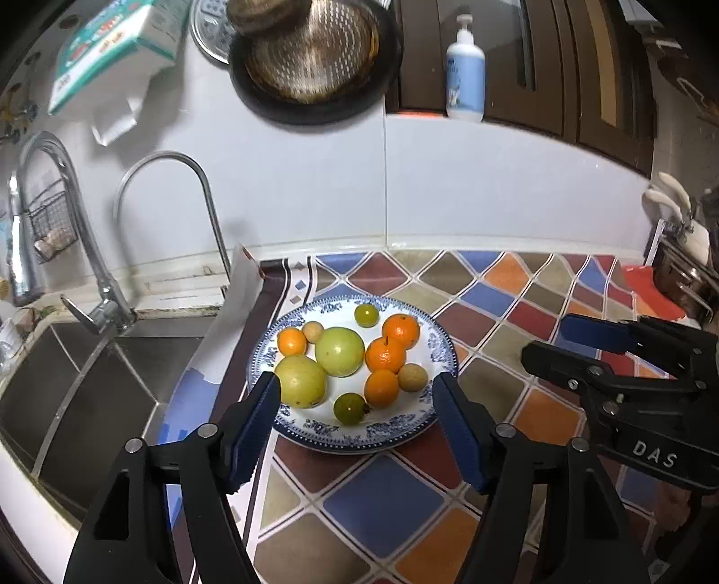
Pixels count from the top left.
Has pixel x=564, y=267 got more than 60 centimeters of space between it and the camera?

no

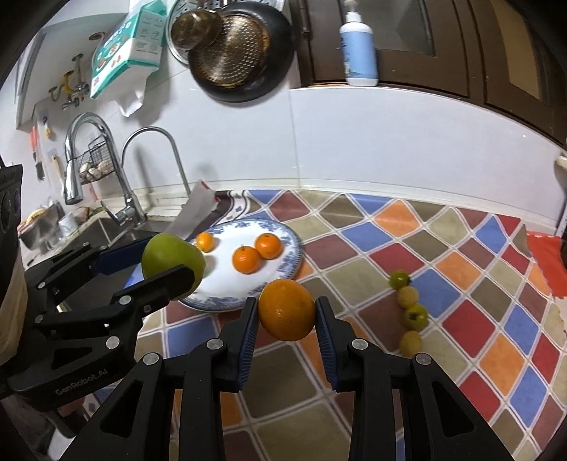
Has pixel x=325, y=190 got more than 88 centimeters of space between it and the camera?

no

